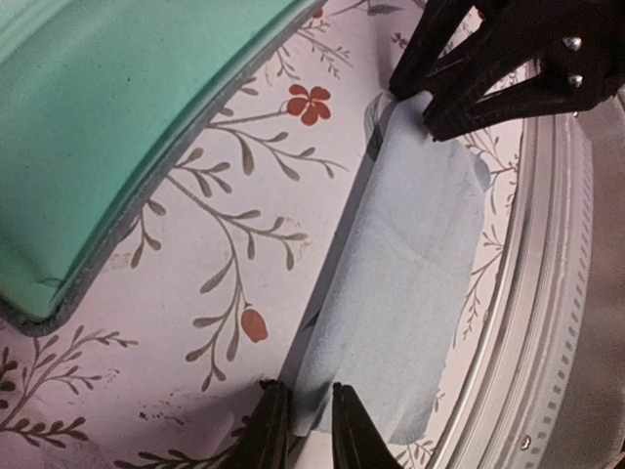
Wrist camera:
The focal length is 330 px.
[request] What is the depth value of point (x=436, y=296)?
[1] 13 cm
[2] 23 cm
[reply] 1
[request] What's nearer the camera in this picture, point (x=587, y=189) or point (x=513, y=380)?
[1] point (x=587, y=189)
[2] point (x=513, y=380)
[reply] 2
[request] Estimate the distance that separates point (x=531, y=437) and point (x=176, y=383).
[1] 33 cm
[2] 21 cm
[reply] 2
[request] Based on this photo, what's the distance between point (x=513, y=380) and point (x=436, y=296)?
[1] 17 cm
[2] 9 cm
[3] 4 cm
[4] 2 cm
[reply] 2
